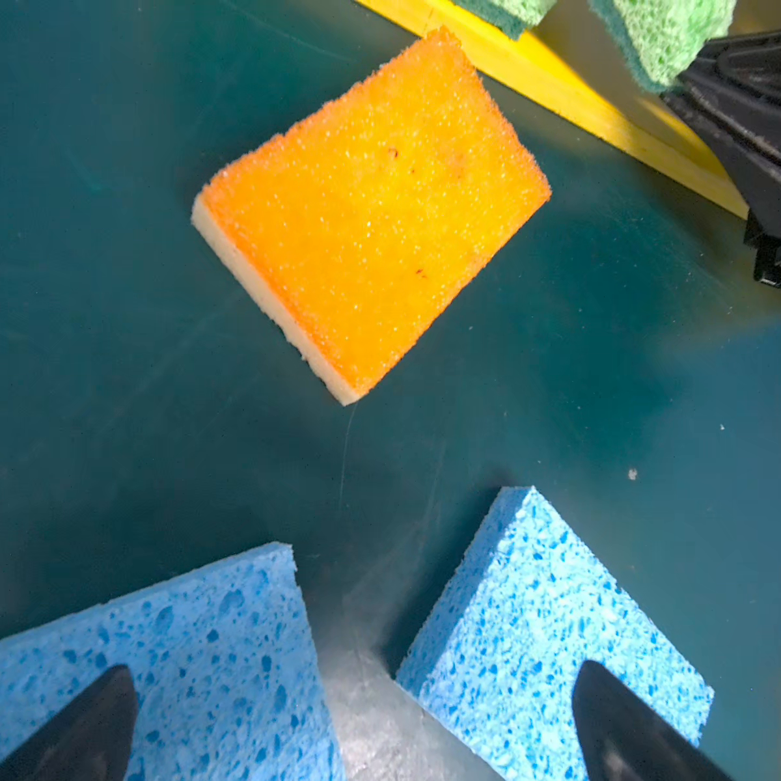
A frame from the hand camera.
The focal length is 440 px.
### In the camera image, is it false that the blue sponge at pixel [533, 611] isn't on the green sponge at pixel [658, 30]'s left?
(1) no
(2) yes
2

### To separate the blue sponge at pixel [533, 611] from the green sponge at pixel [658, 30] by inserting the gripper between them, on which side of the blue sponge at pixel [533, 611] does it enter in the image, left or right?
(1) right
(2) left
1

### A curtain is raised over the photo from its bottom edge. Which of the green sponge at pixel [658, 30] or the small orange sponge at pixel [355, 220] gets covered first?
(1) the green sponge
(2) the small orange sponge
2

